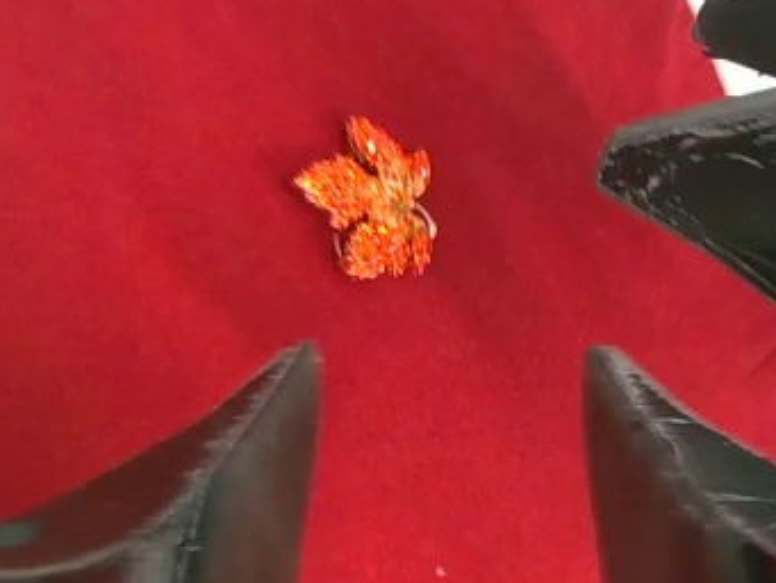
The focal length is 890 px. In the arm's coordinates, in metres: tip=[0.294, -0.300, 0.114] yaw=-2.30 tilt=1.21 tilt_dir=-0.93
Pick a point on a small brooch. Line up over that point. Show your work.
Small brooch: pixel (372, 185)
Where the gripper would land: (277, 427)
Offset right in the image ≈ 0.022 m
Offset up in the image ≈ 0.070 m
Image right, in the arm's axes = (cos(yaw), sin(yaw)) = (cos(-2.30), sin(-2.30)) = (-0.666, -0.746)
Image up, in the arm's axes = (-sin(yaw), cos(yaw)) = (0.746, -0.666)
Move = offset right * image right + offset up * image up = 0.022 * (-0.666, -0.746) + 0.070 * (0.746, -0.666) = (0.038, -0.063) m
Target = tip + move = (0.294, -0.300) + (0.038, -0.063) = (0.332, -0.363) m
Distance to move = sqrt(0.038^2 + (-0.063)^2) = 0.074 m
Lined up before moving (within 0.02 m)? 0.074 >= 0.02, so no
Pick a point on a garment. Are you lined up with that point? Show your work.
Garment: pixel (53, 21)
Where the gripper would land: (277, 427)
Offset right in the image ≈ -0.066 m
Offset up in the image ≈ 0.101 m
Image right, in the arm's axes = (cos(yaw), sin(yaw)) = (cos(-2.30), sin(-2.30)) = (-0.666, -0.746)
Image up, in the arm's axes = (-sin(yaw), cos(yaw)) = (0.746, -0.666)
Move = offset right * image right + offset up * image up = -0.066 * (-0.666, -0.746) + 0.101 * (0.746, -0.666) = (0.119, -0.018) m
Target = tip + move = (0.294, -0.300) + (0.119, -0.018) = (0.413, -0.318) m
Distance to move = sqrt(0.119^2 + (-0.018)^2) = 0.120 m
Lined up (within 0.02 m)? 0.120 >= 0.02, so no
